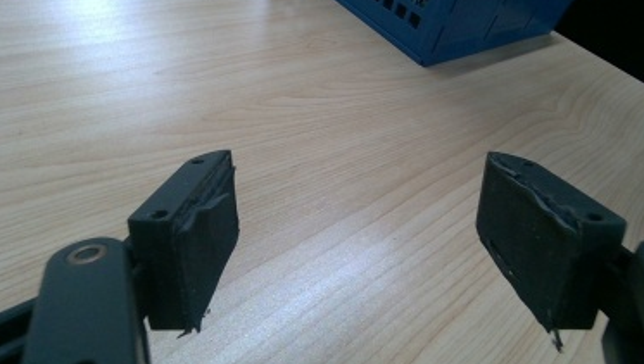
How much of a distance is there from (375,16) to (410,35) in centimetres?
4.6

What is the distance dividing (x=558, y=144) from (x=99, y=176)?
1.058ft

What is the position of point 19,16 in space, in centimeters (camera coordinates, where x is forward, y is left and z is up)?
(26.8, 21.1, 11.6)

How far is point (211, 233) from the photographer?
8.6cm

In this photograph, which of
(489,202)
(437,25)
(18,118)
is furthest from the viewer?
(437,25)

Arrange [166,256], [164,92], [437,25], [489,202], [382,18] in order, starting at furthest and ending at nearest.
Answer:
[382,18]
[437,25]
[164,92]
[489,202]
[166,256]

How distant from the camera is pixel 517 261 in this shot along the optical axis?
0.088 metres

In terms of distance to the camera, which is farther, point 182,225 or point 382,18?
point 382,18

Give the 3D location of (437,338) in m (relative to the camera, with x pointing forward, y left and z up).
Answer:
(0.170, -0.053, -0.072)

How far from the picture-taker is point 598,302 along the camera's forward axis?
0.072 m

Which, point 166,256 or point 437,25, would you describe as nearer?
point 166,256

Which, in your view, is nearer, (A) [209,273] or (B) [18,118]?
(A) [209,273]

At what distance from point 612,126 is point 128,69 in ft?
1.322

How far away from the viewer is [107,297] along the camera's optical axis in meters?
0.060

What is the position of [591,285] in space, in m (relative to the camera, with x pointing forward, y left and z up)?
(0.072, -0.053, -0.020)

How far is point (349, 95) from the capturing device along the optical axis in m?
0.283

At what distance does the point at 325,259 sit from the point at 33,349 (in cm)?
14.1

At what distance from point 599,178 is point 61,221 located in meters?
0.346

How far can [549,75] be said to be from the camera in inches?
14.80

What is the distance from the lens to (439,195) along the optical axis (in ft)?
0.758

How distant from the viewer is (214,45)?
0.291 meters

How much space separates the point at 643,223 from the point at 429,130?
16.0 cm

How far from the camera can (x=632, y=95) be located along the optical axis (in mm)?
381
